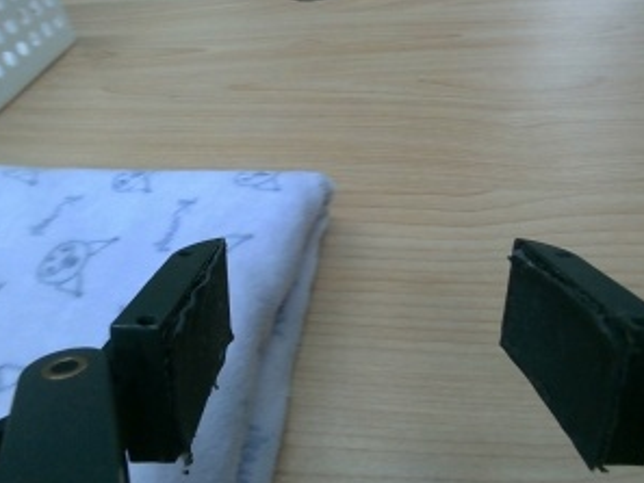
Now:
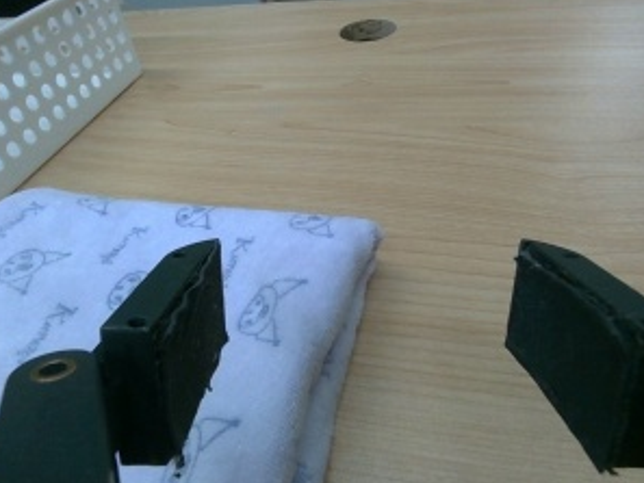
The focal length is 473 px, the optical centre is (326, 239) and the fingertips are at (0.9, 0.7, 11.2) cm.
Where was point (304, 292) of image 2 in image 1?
[250, 247]
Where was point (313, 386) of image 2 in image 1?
[263, 345]
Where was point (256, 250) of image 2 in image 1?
[200, 209]
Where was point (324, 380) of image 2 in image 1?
[276, 339]
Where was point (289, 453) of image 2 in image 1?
[237, 415]
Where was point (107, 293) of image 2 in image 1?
[37, 265]
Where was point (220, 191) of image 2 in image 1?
[162, 156]
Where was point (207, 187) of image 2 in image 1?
[148, 152]
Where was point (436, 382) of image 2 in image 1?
[395, 335]
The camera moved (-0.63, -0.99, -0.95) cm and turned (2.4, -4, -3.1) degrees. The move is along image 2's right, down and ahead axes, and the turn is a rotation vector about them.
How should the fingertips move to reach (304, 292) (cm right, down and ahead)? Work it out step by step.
Same point in image 1: (250, 247)
Lens distortion: small
Corrected for the turn = (250, 247) rotated by (-2.4, 4, 3.1) degrees = (283, 263)
Parallax in y = 263 - 292 = -29 px
Pixels from centre = 263 - 239 = 24 px
Depth = (focal length · move down - pixels from centre · move ahead) / parallax = (473 · (-0.99) - 24 · (-0.95)) / (-29) = (-468.27 - (-22.8)) / (-29) = -445.47 / (-29) = 15.4 cm
Right of the camera = (x - centre x) · depth / focal length = (304 - 326) · 15.4 / 473 = -0.7 cm
Down from the camera = (y - centre y) · depth / focal length = (292 - 239) · 15.4 / 473 = 1.7 cm
Offset = (right, down, depth) - fingertips = (-0.7, 1.7, 15.4) - (0.9, 0.7, 11.2) = (-1.6, 1.0, 4.2) cm
Between the fingers? no
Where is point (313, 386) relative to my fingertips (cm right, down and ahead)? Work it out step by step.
Same point in image 1: (263, 345)
Lens distortion: small
Corrected for the turn = (263, 345) rotated by (-2.4, 4, 3.1) degrees = (290, 362)
Parallax in y = 362 - 386 = -24 px
Pixels from centre = 362 - 239 = 123 px
Depth = (focal length · move down - pixels from centre · move ahead) / parallax = (473 · (-0.99) - 123 · (-0.95)) / (-24) = (-468.27 - (-116.85)) / (-24) = -351.42 / (-24) = 14.6 cm
Right of the camera = (x - centre x) · depth / focal length = (313 - 326) · 14.6 / 473 = -0.4 cm
Down from the camera = (y - centre y) · depth / focal length = (386 - 239) · 14.6 / 473 = 4.5 cm
Offset = (right, down, depth) - fingertips = (-0.4, 4.5, 14.6) - (0.9, 0.7, 11.2) = (-1.3, 3.8, 3.4) cm
Between the fingers? no
